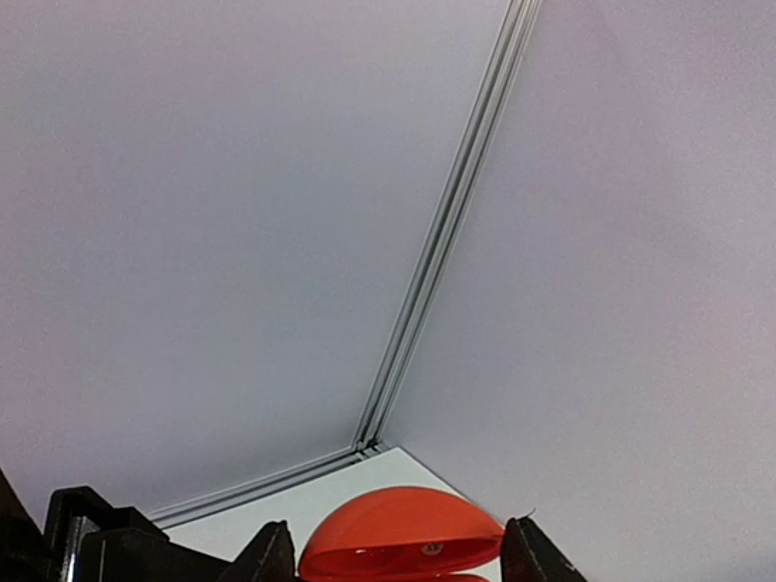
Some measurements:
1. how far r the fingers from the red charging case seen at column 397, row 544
1.0 centimetres
